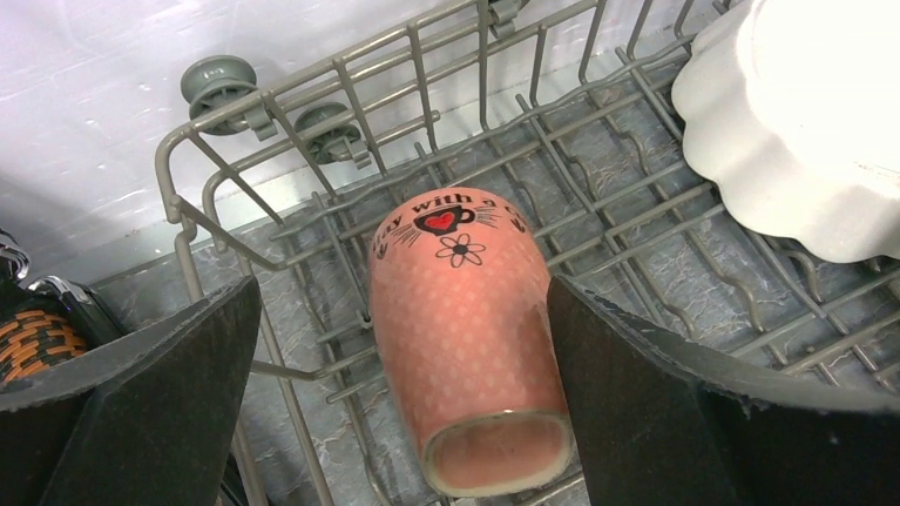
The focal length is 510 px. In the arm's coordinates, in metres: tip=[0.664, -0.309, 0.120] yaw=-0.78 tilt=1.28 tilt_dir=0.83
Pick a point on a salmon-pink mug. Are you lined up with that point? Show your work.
Salmon-pink mug: at (459, 270)
Spot straight below the gripper: (404, 290)
Error right in the picture ≈ 0.017 m
Error up in the picture ≈ 0.004 m
Picture right, in the arm's axes = (cos(yaw), sin(yaw)) = (cos(-0.78), sin(-0.78)) = (0.711, -0.703)
Picture up, in the arm's axes = (-sin(yaw), cos(yaw)) = (0.703, 0.711)
Move = error right × picture right + error up × picture up = 0.017 × (0.711, -0.703) + 0.004 × (0.703, 0.711) = (0.015, -0.009) m
Target = tip + move = (0.664, -0.309) + (0.015, -0.009) = (0.679, -0.318) m
Length of the move = √(0.015² + (-0.009)²) = 0.017 m
Lined up (within 0.02 m)? 0.017 < 0.02, so yes
